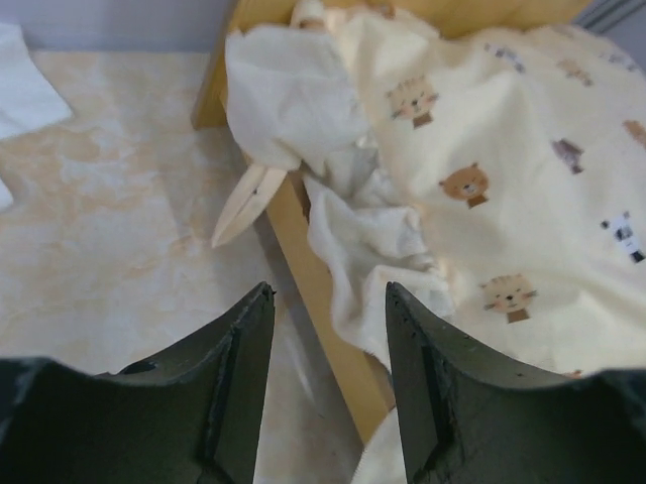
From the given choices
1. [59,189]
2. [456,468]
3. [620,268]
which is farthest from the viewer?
[59,189]

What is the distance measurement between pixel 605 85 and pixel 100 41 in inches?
15.96

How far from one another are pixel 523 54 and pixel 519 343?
8.12 inches

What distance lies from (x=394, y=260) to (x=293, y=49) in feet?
0.477

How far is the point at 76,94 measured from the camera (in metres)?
0.300

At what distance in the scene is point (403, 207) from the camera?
25.8 cm

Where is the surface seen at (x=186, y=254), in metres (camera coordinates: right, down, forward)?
(-0.111, 0.009, 0.308)

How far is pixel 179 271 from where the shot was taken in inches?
11.91

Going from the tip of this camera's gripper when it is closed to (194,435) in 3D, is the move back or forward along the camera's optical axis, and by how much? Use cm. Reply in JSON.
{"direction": "back", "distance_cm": 8.4}

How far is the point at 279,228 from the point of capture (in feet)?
0.963

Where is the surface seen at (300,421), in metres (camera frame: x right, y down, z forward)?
(-0.022, 0.144, 0.315)

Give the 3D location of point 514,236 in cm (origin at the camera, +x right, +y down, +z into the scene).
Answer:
(11.1, -0.4, 23.4)

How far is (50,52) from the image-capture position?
0.985 feet

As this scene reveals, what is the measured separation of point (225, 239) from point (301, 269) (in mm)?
67

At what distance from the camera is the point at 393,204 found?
0.862ft

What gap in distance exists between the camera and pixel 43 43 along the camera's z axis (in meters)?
0.299

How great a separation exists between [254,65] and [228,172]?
0.410 ft

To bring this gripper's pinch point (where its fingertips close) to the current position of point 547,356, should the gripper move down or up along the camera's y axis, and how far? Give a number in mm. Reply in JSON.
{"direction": "down", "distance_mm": 49}

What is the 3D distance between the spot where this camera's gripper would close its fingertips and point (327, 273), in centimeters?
10.8

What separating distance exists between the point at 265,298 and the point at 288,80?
158 millimetres

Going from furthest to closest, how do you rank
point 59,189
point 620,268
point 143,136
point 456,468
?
point 143,136 > point 59,189 > point 620,268 > point 456,468

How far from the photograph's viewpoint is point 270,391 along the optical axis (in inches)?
12.21

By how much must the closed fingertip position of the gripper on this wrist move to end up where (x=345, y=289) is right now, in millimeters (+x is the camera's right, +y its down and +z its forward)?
(10, 10, 94)

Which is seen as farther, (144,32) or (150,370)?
(144,32)

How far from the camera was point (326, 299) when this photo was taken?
26.7cm

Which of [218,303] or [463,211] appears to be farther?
[218,303]

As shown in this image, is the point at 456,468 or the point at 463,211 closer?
the point at 456,468
